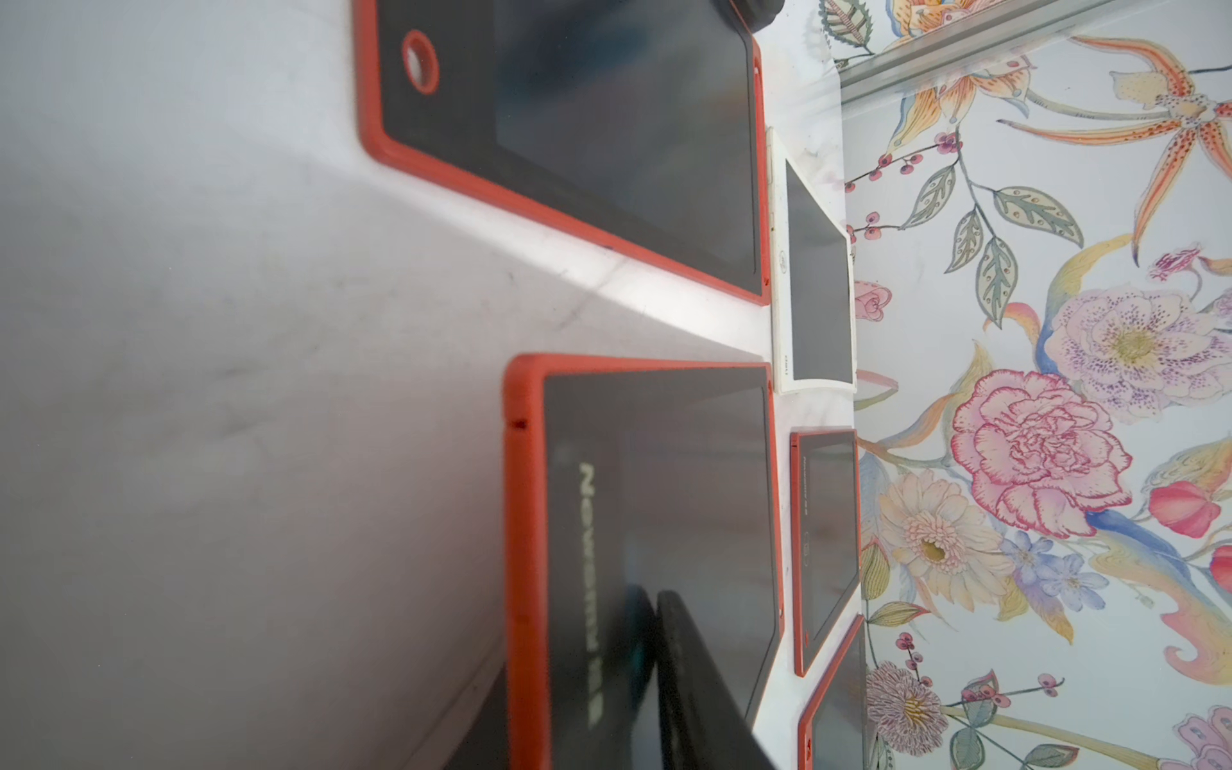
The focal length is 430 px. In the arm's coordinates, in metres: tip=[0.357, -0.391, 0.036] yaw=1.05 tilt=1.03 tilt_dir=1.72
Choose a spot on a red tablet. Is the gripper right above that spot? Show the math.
Red tablet: pixel (823, 450)
Going straight down, the gripper lands at: (545, 597)
Error right in the image ≈ 0.295 m
Error up in the image ≈ 0.016 m
Image right, in the arm's axes = (cos(yaw), sin(yaw)) = (cos(1.05), sin(1.05)) = (0.498, 0.867)
Image up, in the arm's axes = (-sin(yaw), cos(yaw)) = (-0.867, 0.498)
Move = error right · image right + error up · image up = 0.295 · (0.498, 0.867) + 0.016 · (-0.867, 0.498) = (0.133, 0.264) m
Target = tip + move = (0.357, -0.391) + (0.133, 0.264) = (0.490, -0.127) m
Length of the move = √(0.133² + 0.264²) = 0.296 m
Lined up (within 0.02 m)? 0.296 ≥ 0.02, so no
